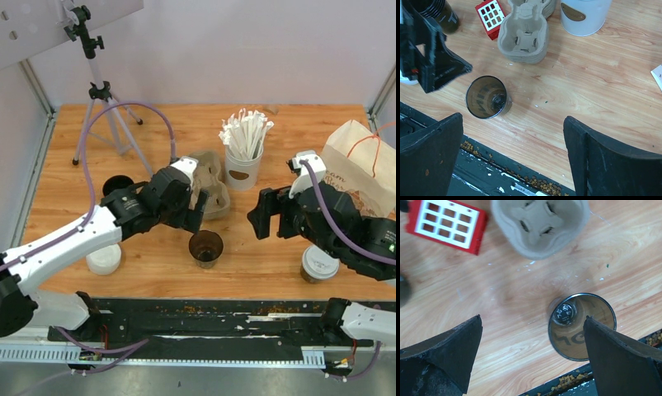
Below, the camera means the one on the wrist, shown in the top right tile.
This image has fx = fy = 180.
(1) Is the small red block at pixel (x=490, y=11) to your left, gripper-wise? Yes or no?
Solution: yes
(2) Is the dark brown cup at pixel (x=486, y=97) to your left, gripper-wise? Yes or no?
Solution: yes
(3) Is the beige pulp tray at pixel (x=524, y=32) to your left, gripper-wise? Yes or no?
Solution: no
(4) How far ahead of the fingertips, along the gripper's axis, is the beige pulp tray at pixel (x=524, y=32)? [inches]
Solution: approximately 12.2 in
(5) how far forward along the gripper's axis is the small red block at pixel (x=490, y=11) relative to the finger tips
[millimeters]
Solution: approximately 390 mm
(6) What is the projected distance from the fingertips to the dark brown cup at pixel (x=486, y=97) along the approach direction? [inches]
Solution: approximately 7.9 in
